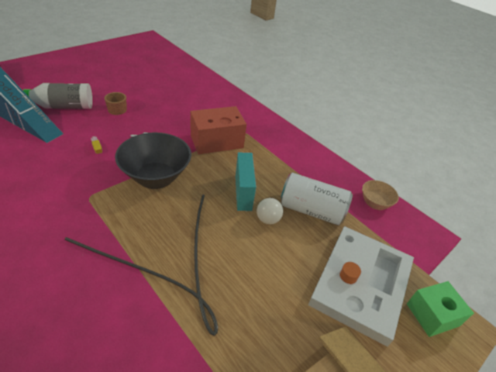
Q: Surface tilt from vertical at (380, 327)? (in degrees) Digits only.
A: 89
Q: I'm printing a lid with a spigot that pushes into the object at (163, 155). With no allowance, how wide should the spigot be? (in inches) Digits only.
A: 5.3
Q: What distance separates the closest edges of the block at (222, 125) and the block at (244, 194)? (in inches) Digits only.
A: 3.3
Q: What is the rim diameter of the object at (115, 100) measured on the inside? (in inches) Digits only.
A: 1.6
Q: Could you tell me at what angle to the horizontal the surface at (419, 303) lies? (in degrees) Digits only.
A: 90
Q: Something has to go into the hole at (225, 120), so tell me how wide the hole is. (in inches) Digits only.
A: 1.0
